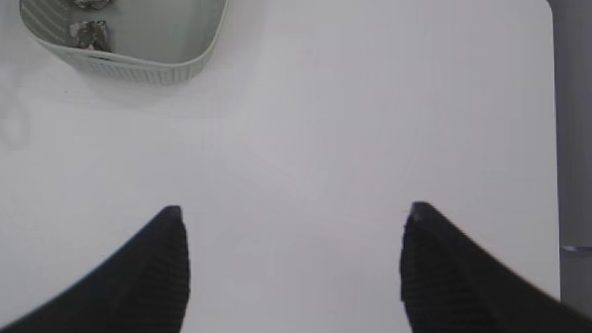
Is the basket at (x=129, y=65) right of the gripper or left of it? left
Along the tool's pointing axis, how far past the tip is the basket at (x=129, y=65) (m)? Number only. 0.263
